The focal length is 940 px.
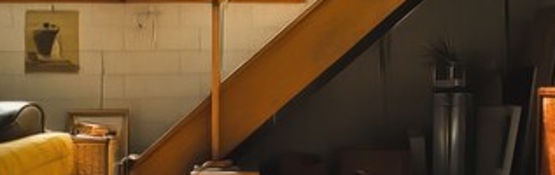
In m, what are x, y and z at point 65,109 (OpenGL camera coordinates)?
(-1.40, -0.14, -6.17)

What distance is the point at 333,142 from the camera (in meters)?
6.31

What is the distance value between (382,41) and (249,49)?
90 centimetres

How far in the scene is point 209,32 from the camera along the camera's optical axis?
6210 mm

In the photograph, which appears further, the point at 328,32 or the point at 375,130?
the point at 375,130

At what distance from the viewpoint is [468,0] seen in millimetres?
6318

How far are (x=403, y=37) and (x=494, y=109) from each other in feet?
2.74

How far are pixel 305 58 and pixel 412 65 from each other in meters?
1.17

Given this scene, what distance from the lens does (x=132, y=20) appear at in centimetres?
619

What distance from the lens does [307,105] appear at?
6.28 meters

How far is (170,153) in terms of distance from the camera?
5524 millimetres

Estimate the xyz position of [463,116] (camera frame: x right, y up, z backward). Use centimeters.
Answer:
(113, -18, -573)

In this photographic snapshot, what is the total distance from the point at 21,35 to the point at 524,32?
3.34 meters

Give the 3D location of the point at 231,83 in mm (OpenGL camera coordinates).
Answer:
(-268, 26, -5506)

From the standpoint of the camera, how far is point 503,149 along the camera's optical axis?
5.79m

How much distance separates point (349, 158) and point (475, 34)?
1253 mm

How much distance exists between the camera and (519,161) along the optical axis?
19.4 ft

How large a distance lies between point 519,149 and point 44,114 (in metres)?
3.04

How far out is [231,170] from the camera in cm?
545
